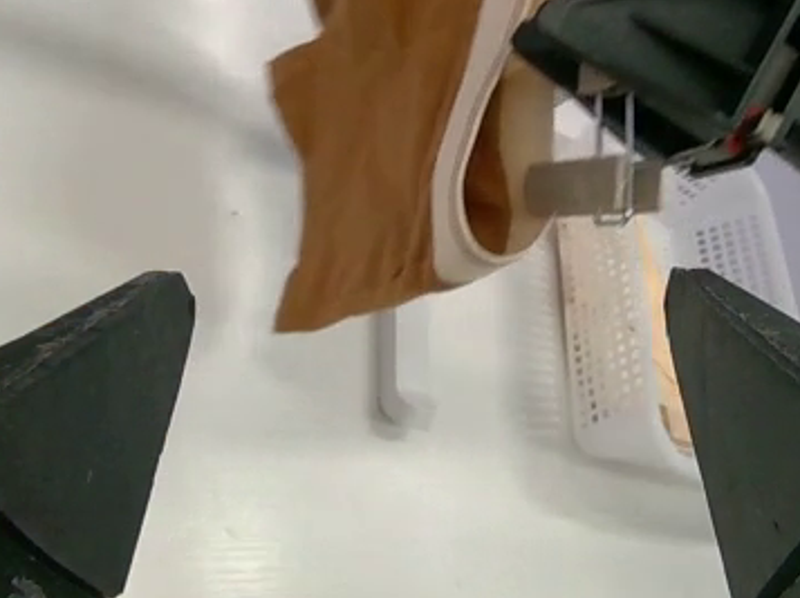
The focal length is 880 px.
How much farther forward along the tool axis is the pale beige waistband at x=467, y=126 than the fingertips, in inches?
About 5.8in.

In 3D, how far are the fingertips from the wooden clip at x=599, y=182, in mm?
About 185mm.

